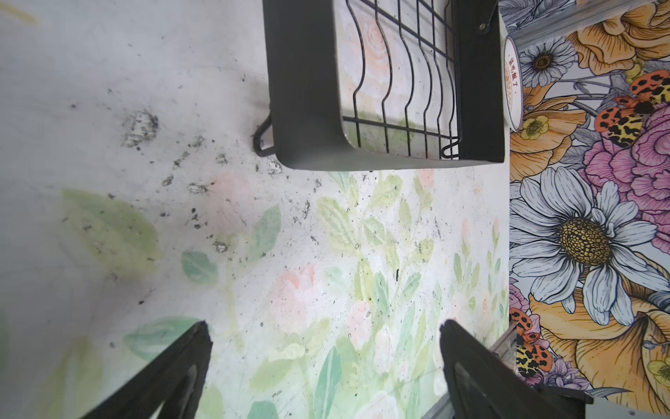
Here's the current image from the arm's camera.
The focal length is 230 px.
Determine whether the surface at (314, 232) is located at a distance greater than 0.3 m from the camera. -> no
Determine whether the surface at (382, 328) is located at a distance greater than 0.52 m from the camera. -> no
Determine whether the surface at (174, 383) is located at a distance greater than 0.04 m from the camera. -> yes
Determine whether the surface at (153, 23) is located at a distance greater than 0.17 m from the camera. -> no
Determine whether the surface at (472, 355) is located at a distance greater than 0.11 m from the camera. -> no
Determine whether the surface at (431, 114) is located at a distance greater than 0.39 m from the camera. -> no
